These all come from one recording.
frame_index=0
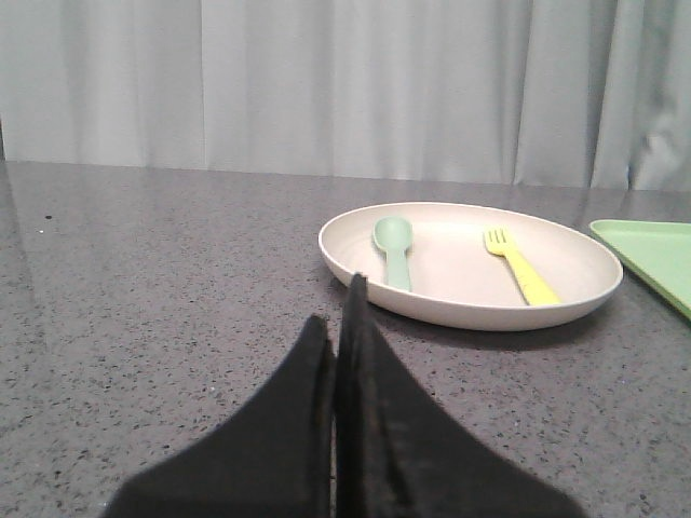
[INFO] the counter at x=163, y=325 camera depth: 13.4 inches.
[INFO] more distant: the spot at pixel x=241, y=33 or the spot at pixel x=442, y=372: The spot at pixel x=241, y=33.
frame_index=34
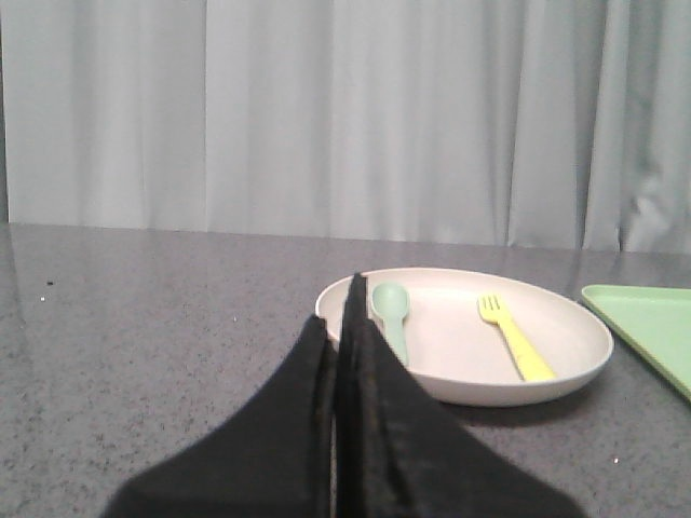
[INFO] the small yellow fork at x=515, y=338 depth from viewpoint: 16.7 inches.
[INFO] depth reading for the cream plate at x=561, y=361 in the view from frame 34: 16.0 inches.
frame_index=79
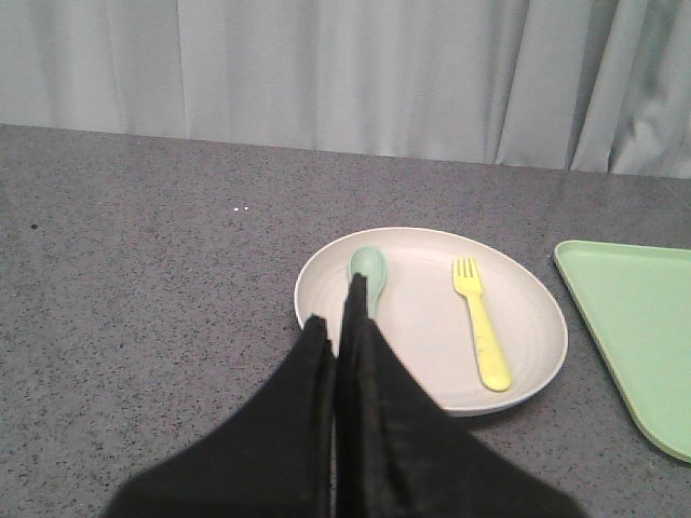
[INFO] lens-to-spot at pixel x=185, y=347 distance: 16.7 inches.
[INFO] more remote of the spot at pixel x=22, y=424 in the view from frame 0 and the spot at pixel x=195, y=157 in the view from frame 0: The spot at pixel x=195, y=157 in the view from frame 0.
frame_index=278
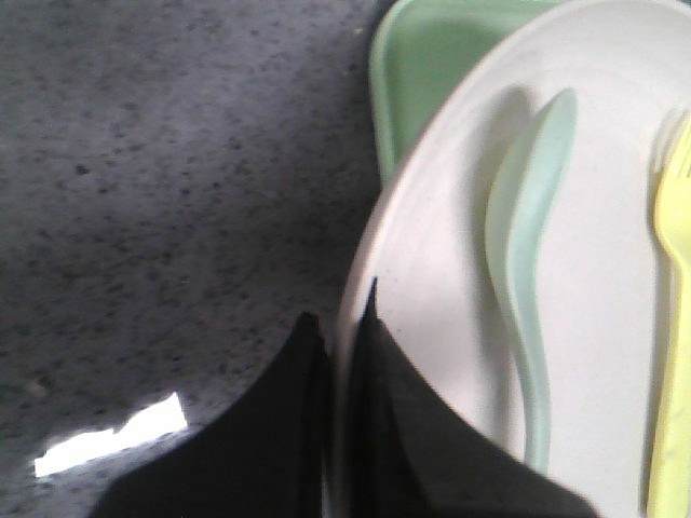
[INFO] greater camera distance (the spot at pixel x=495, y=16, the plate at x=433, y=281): The spot at pixel x=495, y=16.
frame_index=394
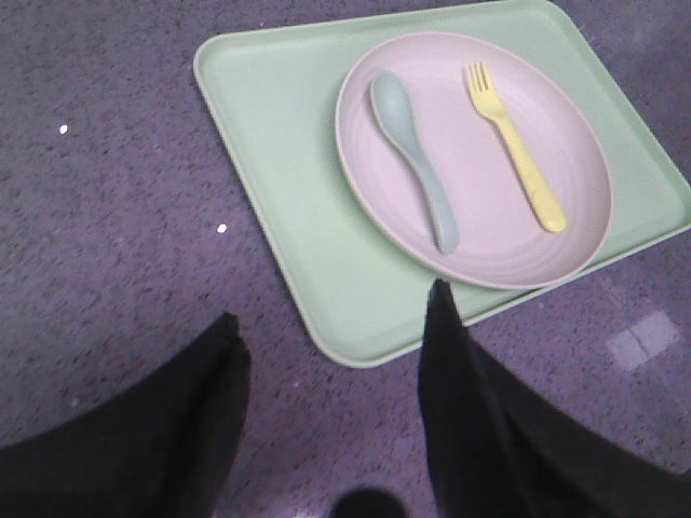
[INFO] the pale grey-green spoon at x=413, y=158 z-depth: 15.6 inches.
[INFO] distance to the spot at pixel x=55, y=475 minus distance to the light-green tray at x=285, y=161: -12.5 inches.
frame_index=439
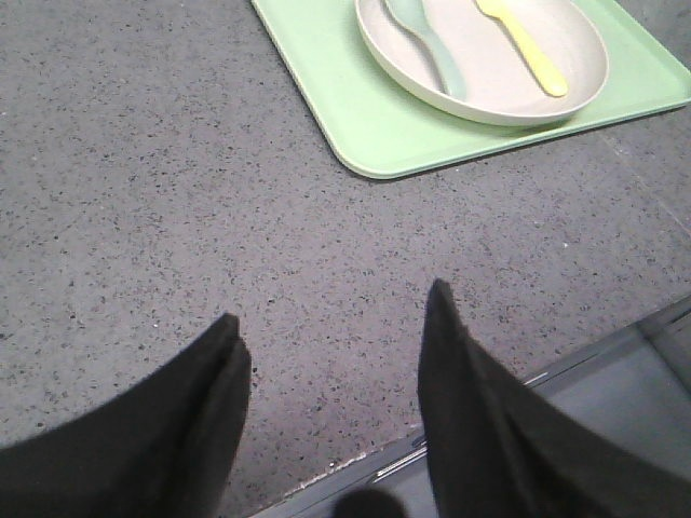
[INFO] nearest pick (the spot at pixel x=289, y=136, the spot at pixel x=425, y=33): The spot at pixel x=289, y=136.
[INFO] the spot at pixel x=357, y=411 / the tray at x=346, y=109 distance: 9.0 inches.
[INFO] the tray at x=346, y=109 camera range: 16.2 inches.
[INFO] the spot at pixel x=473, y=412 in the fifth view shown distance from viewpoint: 3.5 inches.
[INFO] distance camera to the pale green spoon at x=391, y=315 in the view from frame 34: 18.1 inches.
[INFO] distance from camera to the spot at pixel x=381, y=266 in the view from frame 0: 17.2 inches.
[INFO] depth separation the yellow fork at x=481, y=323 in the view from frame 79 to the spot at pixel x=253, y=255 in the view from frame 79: 3.1 inches.
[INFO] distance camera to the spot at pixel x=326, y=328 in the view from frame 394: 13.1 inches.
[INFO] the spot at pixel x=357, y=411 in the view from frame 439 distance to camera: 11.2 inches.
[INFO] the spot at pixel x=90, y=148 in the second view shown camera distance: 29.9 inches.
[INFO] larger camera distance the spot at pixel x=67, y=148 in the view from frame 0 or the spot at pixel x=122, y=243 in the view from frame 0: The spot at pixel x=67, y=148 in the view from frame 0.
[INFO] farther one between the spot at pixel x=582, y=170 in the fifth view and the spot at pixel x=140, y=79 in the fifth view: The spot at pixel x=582, y=170 in the fifth view.
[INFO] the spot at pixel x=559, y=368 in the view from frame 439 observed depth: 12.7 inches.
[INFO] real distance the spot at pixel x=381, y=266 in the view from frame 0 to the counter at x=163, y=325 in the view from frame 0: 7.0 inches.
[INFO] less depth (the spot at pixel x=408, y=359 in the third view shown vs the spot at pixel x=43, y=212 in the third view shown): The spot at pixel x=408, y=359 in the third view shown.
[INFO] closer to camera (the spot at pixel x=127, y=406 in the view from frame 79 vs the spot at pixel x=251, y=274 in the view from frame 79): The spot at pixel x=127, y=406 in the view from frame 79.
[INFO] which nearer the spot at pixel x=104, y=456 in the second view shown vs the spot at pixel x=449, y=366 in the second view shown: The spot at pixel x=104, y=456 in the second view shown.
